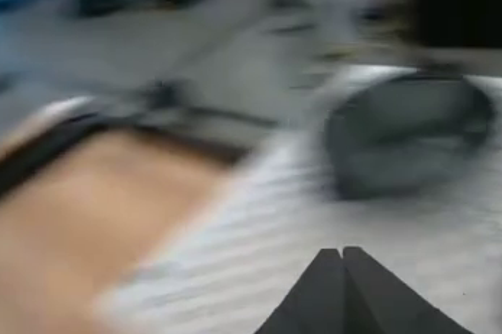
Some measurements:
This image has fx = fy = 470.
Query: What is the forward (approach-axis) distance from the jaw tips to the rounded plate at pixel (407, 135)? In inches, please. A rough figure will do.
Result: 4 in.
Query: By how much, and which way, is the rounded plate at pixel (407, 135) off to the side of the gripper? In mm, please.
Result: Should be 37 mm right.
